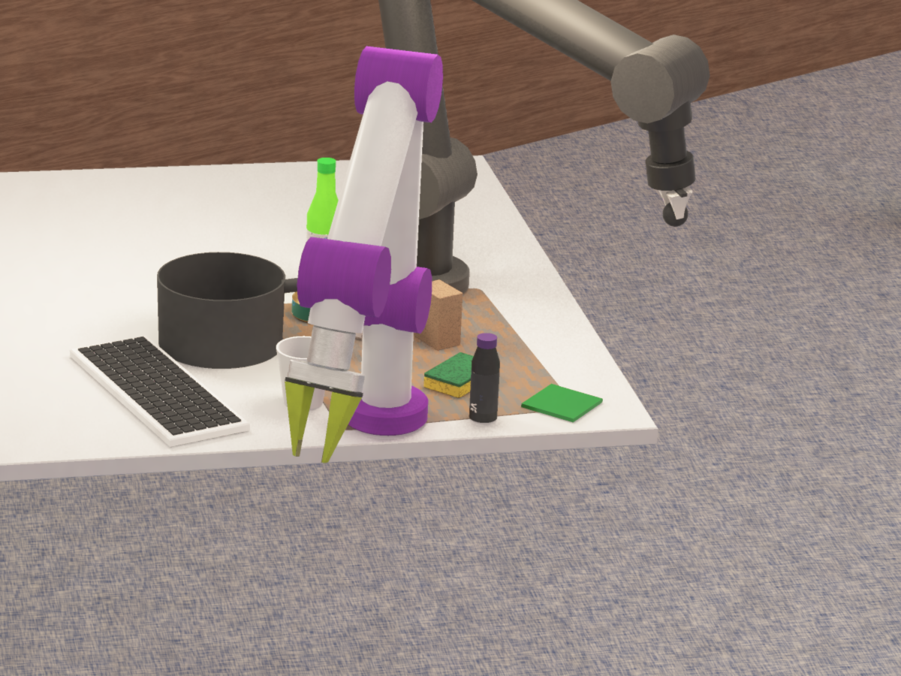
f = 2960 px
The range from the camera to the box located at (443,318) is 15 ft.
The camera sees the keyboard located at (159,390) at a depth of 15 ft.
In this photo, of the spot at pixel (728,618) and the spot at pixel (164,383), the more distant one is the spot at pixel (728,618).
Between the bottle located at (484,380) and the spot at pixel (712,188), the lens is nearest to the bottle located at (484,380).
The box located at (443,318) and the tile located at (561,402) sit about 1 ft from each other.
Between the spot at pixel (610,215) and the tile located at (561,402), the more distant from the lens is the spot at pixel (610,215).
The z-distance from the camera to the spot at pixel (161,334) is 15 ft.
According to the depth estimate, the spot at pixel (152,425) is 14 ft from the camera.
